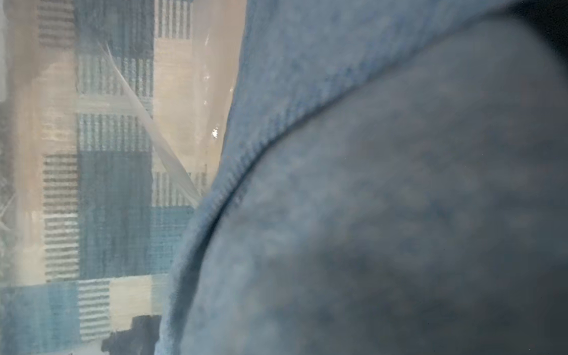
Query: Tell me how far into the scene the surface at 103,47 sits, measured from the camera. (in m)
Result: 0.602m
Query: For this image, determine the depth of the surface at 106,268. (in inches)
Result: 27.4in
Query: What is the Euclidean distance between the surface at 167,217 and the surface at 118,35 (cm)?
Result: 36.0cm
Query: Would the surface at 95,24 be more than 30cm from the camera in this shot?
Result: Yes
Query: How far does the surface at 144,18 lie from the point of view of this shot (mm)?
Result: 620mm
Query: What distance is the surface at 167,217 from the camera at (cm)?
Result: 72.5cm
